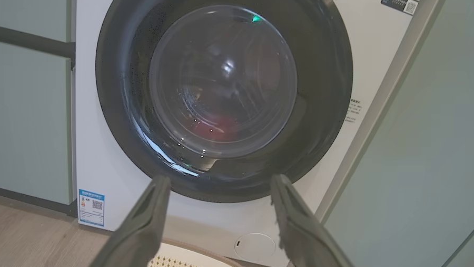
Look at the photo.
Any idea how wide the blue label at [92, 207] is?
It's about 7.5 centimeters across.
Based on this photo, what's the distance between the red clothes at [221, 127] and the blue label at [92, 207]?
I get 41.7 centimeters.
